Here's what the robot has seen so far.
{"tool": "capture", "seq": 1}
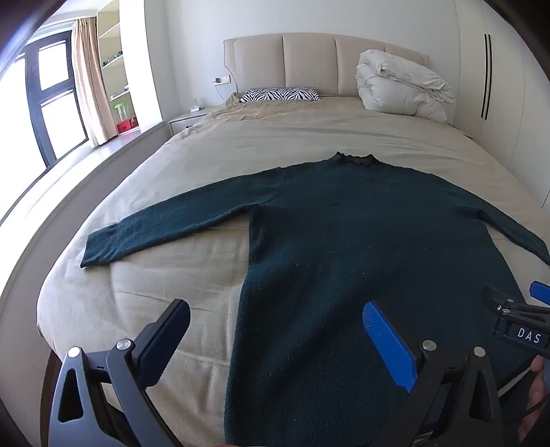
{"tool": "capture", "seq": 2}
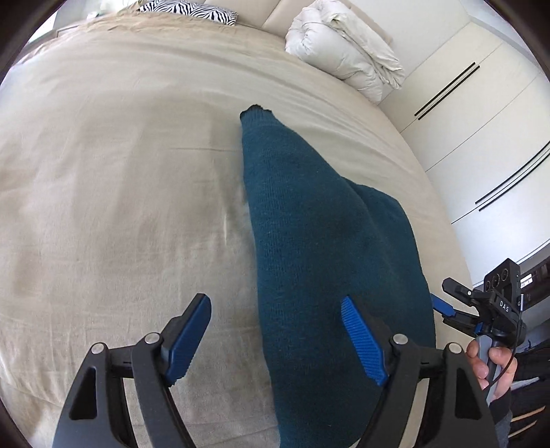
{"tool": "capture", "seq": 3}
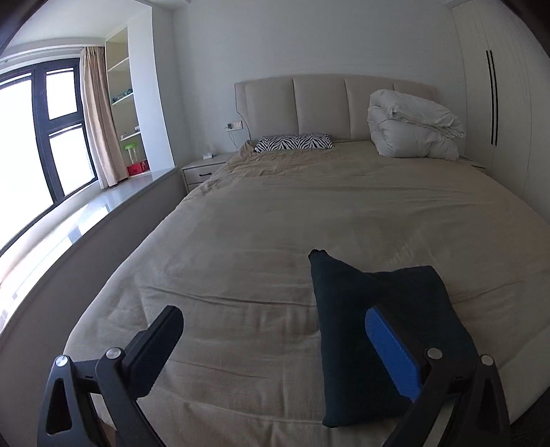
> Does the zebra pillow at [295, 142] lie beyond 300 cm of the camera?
No
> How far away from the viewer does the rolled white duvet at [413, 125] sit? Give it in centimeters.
About 105.0 cm
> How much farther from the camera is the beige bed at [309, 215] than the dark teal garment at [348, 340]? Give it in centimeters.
About 36.1 cm
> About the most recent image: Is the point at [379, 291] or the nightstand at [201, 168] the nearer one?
The point at [379, 291]
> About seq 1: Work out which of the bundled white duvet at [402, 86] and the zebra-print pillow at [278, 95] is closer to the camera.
The bundled white duvet
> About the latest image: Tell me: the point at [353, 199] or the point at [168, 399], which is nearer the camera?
The point at [168, 399]
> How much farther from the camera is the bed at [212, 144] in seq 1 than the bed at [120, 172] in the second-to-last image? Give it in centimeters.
50.0 cm
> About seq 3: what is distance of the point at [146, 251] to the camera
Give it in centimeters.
About 55.5 cm
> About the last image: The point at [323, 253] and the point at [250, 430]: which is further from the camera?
The point at [323, 253]
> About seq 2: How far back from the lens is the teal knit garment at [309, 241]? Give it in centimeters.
About 14.2 cm
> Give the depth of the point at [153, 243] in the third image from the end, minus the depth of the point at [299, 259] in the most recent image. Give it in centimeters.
-15.9 cm
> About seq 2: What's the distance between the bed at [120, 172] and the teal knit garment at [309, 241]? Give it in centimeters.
About 15.6 cm
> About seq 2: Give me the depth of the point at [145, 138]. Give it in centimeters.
About 15.3 cm
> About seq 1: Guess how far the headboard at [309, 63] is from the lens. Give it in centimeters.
About 124.3 cm
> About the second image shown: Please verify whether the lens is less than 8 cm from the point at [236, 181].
No
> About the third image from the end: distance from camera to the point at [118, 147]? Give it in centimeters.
About 114.5 cm
